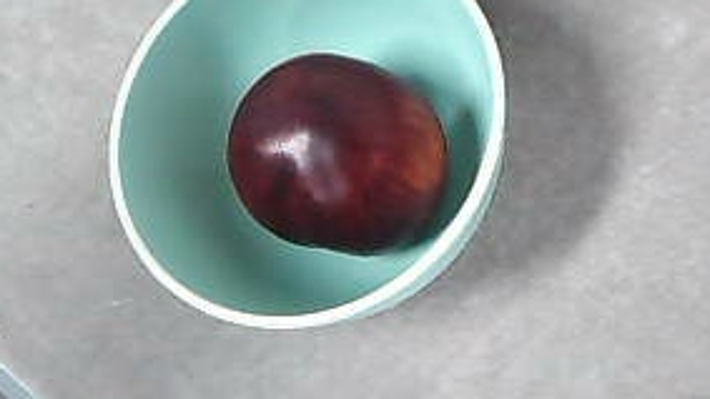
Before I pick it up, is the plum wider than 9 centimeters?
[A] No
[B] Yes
[A]
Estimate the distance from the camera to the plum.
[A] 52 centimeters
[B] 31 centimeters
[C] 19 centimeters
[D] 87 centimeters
[B]
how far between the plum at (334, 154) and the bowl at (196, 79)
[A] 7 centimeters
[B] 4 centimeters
[A]
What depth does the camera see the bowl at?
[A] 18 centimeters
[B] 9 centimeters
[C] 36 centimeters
[C]
